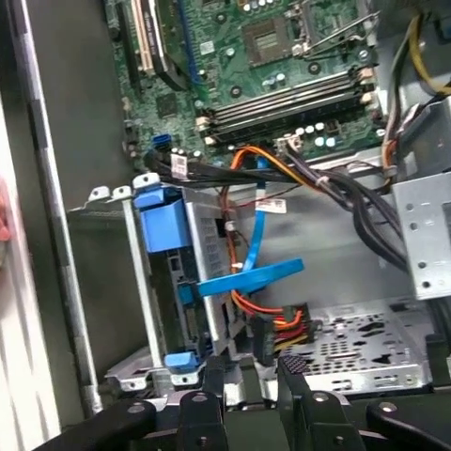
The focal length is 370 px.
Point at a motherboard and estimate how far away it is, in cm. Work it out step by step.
Location: (219, 75)
Edge pixels: (120, 84), (374, 78)
Span in pixels = √((374 − 120)² + (84 − 78)²) = 254 px
Physical span ≈ 25.0 cm
Depth = focal length × physical span / span in pixels = 370 × 25.0 / 254 = 36.4 cm
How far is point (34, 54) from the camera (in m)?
0.238
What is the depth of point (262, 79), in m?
0.353
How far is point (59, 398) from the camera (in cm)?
22.9
